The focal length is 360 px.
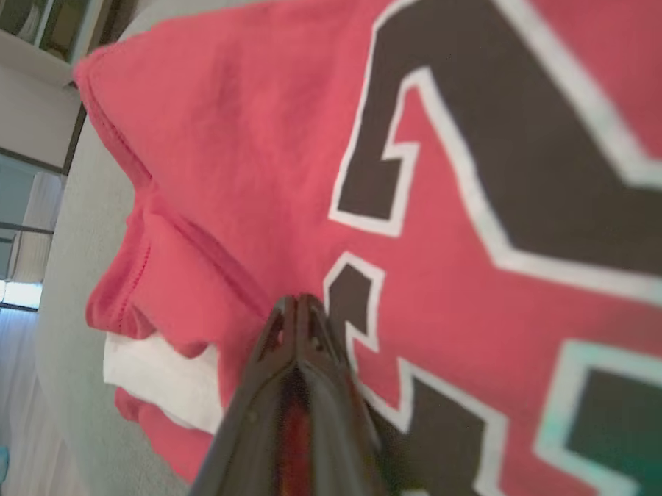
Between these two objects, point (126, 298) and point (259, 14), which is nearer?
point (259, 14)

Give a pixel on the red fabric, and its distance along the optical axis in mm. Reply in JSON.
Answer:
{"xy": [263, 131], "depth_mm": 98}

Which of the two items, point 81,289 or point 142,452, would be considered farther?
point 81,289

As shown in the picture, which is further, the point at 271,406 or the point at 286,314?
the point at 286,314

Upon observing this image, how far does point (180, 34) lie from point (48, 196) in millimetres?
2594

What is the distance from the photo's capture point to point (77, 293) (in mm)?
282

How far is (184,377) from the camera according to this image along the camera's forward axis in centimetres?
11.4

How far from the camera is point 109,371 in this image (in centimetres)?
13.8

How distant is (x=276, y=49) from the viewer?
0.10 meters

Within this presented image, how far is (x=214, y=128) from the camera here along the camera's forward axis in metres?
0.10

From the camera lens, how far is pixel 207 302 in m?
0.11

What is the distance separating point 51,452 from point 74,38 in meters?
1.81

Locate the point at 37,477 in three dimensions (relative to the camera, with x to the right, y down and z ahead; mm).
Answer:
(-1278, 1002, 1344)

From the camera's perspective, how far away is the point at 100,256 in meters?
0.25

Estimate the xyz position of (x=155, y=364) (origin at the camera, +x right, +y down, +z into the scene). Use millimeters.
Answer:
(-64, 42, 123)

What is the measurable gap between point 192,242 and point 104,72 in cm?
7.9

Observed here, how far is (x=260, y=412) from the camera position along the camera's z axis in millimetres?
64

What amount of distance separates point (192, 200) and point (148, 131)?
33 millimetres
